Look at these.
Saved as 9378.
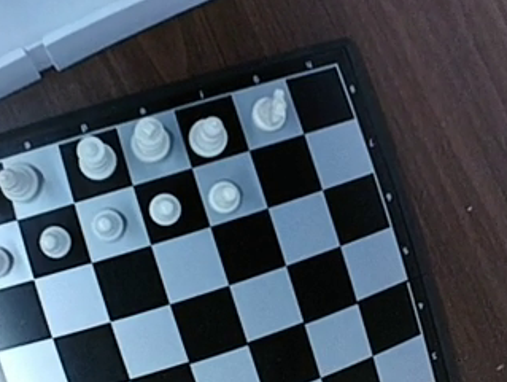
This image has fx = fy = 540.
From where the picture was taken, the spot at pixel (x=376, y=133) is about 306 millimetres away.
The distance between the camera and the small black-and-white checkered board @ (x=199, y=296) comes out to 270 millimetres.
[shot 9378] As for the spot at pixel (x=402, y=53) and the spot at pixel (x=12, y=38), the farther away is the spot at pixel (x=402, y=53).
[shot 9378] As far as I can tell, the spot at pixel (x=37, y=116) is 279 millimetres from the camera.
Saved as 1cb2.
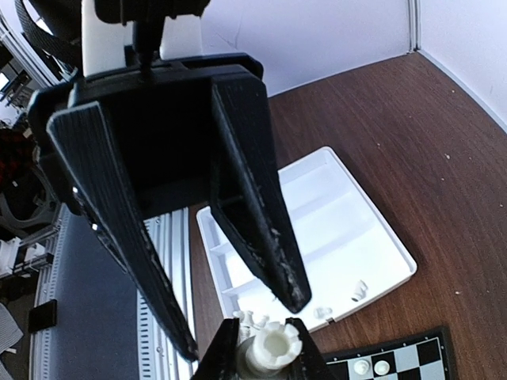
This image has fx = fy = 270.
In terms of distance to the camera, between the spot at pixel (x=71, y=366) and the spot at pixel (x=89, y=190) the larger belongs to the spot at pixel (x=71, y=366).
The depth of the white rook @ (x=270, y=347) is 59 millimetres.
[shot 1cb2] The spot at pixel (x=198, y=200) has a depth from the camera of 131 millimetres.
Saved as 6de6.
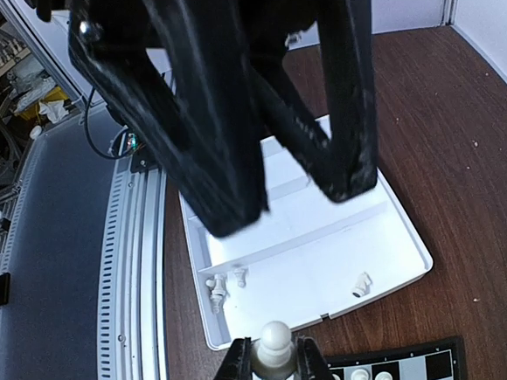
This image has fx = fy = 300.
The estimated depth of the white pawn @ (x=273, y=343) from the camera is 72 millimetres.
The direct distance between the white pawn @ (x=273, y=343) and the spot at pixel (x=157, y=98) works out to 68 millimetres.
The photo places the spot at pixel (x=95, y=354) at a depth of 370 millimetres.
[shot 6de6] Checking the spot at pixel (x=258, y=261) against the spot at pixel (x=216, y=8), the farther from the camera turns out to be the spot at pixel (x=258, y=261).
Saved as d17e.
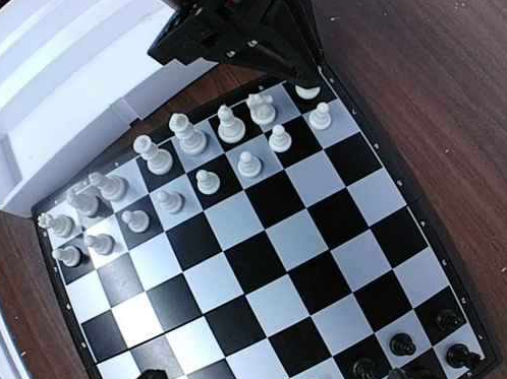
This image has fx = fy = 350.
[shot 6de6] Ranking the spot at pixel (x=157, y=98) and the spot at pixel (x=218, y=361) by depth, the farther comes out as the spot at pixel (x=218, y=361).
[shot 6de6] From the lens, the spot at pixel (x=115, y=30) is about 64 millimetres away.
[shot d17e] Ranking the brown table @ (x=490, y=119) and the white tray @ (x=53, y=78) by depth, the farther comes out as the white tray.
